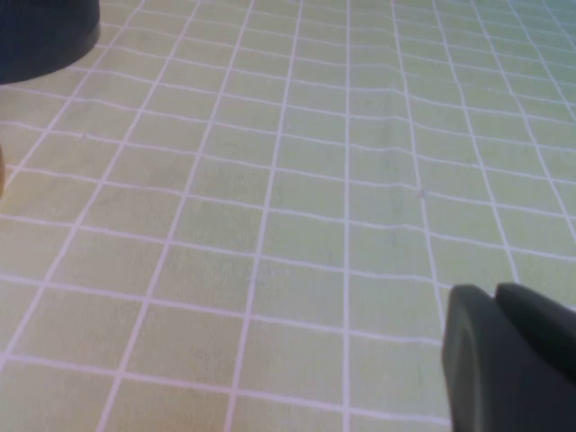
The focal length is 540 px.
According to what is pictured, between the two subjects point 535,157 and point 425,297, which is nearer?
point 425,297

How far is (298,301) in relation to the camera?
293 millimetres

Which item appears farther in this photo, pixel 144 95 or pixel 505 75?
pixel 505 75

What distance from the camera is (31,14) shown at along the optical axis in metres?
0.398

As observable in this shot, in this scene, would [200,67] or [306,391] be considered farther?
[200,67]

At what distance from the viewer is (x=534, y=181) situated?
40.4 centimetres

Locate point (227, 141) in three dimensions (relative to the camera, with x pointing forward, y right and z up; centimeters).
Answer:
(38.8, -4.2, 6.1)

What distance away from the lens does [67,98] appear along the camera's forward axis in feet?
1.303

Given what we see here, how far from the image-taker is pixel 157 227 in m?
0.318

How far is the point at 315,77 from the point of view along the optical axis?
0.471 meters

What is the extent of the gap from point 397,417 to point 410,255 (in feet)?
0.355

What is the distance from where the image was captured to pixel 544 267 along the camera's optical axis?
0.340 metres

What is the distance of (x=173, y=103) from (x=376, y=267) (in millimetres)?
203

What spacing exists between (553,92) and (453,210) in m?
0.227

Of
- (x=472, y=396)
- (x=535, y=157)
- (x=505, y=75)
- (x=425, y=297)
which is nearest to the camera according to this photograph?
(x=472, y=396)

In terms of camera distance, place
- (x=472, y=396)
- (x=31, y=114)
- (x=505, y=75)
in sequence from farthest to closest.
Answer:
(x=505, y=75)
(x=31, y=114)
(x=472, y=396)

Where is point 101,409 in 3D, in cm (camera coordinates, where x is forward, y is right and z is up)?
(23.7, -7.9, -7.8)

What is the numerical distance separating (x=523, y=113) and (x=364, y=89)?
0.138 metres

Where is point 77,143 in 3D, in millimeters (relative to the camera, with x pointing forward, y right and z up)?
(362, -137, 55)

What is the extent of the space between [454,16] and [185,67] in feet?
1.073

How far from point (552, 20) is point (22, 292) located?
63.8cm

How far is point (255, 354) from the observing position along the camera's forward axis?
0.266 m

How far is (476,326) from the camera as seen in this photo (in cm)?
9.7
